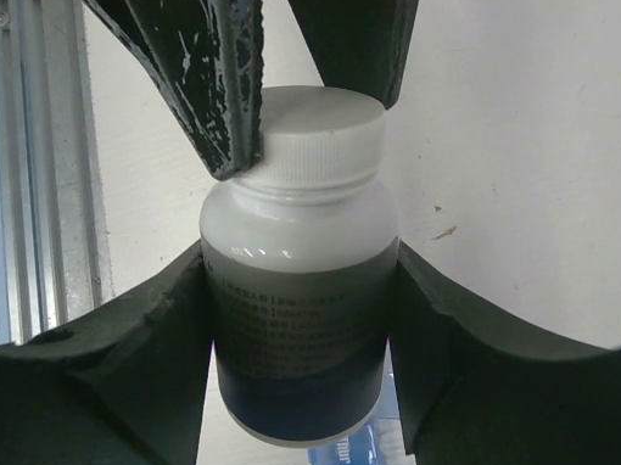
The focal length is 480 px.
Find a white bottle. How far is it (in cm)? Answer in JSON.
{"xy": [298, 231], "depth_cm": 10.1}
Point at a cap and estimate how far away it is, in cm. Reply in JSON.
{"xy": [323, 133], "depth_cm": 9.4}
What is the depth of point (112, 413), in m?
0.064
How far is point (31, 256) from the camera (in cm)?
35.6
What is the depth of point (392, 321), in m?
0.130
